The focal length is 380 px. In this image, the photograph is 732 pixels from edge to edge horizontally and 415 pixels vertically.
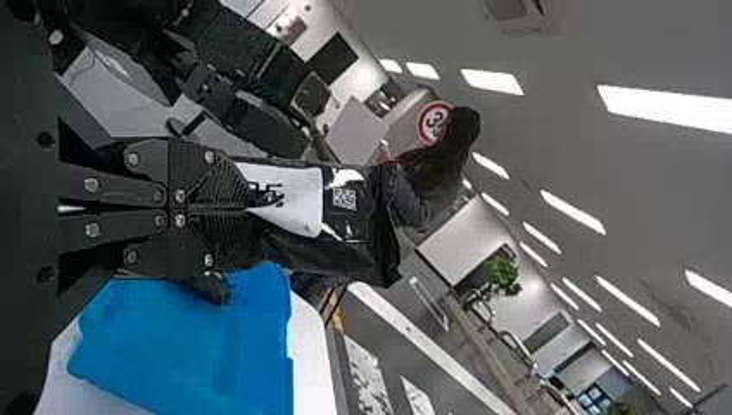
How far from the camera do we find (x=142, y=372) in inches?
13.12

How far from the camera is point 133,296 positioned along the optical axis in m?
0.45

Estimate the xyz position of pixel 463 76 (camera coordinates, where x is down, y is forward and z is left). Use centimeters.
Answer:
(-165.9, 481.1, -118.8)

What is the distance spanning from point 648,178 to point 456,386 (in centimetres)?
292.5

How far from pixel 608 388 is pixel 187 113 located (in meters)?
8.00

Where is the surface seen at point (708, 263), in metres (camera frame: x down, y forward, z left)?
(0.518, 3.336, -3.029)

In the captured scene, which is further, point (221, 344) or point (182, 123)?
point (182, 123)

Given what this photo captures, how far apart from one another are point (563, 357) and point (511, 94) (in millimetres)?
5592

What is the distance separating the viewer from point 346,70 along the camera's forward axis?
7544mm

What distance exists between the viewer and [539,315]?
752.9 cm

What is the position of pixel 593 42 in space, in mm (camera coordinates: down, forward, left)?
(-1131, 2568, -1533)

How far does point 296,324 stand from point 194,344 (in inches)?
11.01

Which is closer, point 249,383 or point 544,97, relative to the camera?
point 249,383

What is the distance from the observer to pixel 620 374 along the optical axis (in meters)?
6.76

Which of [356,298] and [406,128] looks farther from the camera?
[406,128]

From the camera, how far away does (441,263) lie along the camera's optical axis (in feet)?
26.19

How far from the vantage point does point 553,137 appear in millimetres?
4015

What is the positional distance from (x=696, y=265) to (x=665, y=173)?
1230 mm

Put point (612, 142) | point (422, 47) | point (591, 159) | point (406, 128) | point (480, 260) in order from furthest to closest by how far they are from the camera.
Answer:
1. point (480, 260)
2. point (406, 128)
3. point (422, 47)
4. point (591, 159)
5. point (612, 142)

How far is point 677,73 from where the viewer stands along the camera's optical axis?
2.19 metres

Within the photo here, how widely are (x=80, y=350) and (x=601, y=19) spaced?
9.820ft

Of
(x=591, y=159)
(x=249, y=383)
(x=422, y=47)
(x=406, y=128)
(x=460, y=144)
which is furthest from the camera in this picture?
(x=406, y=128)

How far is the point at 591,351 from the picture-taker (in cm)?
701.8
